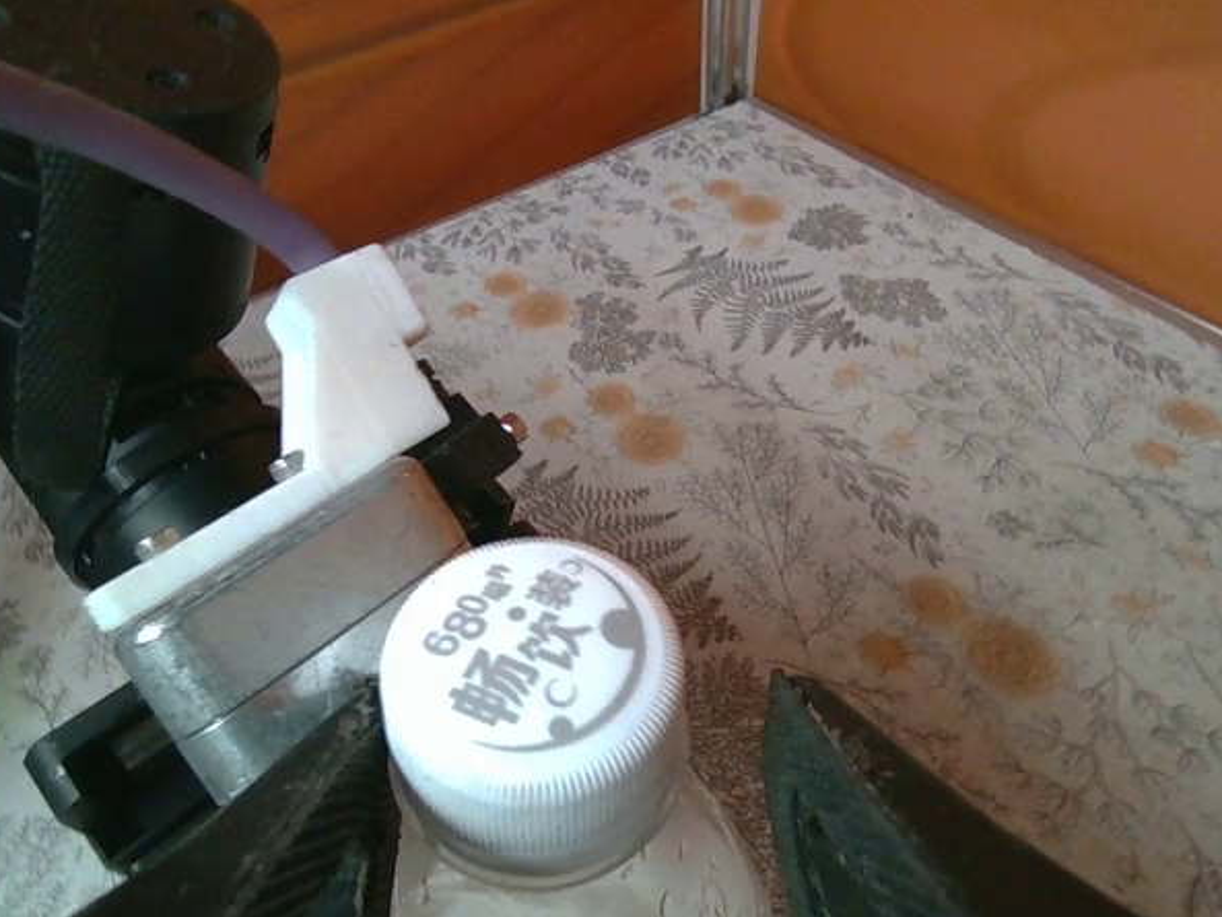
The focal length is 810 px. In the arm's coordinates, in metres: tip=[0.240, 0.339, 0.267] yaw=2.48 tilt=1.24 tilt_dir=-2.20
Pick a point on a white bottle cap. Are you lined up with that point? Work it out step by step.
White bottle cap: pixel (532, 691)
Spot straight below the gripper: (586, 719)
Error right in the picture ~ -0.002 m
Error up in the picture ~ -0.008 m (measured in the arm's xy plane; from this camera angle, the point appears above the landing spot)
Picture right, in the arm's axes = (cos(yaw), sin(yaw)) = (cos(2.48), sin(2.48)) = (-0.789, 0.614)
Picture up, in the arm's axes = (-sin(yaw), cos(yaw)) = (-0.614, -0.789)
Move = error right * picture right + error up * picture up = -0.002 * (-0.789, 0.614) + (-0.008) * (-0.614, -0.789) = (0.006, 0.005) m
Goal = tip + move = (0.240, 0.339) + (0.006, 0.005) = (0.246, 0.344) m
Length of the move = sqrt(0.006**2 + 0.005**2) = 0.008 m
Lined up (within 0.02 m)? 0.008 < 0.02, so yes
